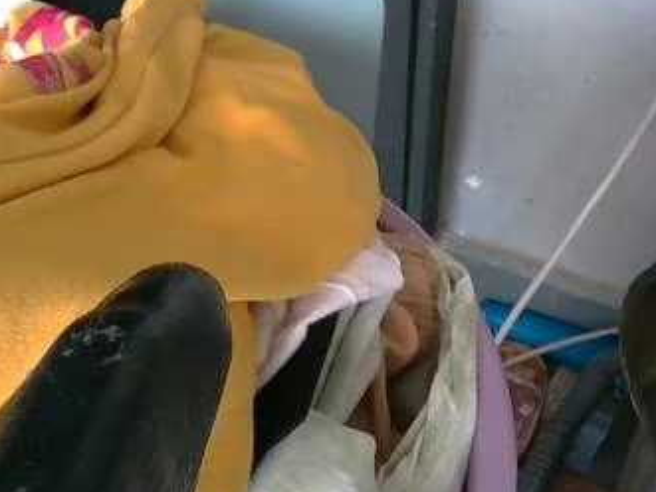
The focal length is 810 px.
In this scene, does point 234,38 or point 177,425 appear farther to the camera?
point 234,38

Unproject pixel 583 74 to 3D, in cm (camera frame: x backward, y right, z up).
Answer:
(-86.0, 27.7, 18.5)

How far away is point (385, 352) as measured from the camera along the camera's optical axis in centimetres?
28.8

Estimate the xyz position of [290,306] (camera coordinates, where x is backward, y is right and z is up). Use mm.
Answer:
(-244, -11, -18)

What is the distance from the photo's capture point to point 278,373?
0.243m

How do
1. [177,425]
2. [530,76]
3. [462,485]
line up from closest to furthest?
[177,425] < [462,485] < [530,76]

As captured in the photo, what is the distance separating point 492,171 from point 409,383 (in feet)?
2.477

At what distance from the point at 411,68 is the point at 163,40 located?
0.690m

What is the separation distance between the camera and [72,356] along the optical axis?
77 mm

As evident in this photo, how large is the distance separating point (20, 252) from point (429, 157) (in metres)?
0.858

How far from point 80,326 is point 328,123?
0.203 m

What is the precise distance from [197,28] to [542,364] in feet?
2.693

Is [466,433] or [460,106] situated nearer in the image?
[466,433]

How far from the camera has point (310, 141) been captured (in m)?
0.267

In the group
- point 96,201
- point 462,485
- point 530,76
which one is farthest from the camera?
point 530,76

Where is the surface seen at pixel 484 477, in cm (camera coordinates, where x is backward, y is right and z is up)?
(-30.0, 5.9, -8.7)

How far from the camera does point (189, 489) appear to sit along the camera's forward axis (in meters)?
0.096

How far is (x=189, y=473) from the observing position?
0.310 ft

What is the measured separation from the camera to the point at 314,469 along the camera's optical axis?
237 millimetres

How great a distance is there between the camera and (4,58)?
294 mm

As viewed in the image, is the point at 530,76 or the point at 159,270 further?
the point at 530,76

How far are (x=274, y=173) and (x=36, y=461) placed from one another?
7.69 inches

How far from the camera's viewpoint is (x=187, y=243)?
22.1cm
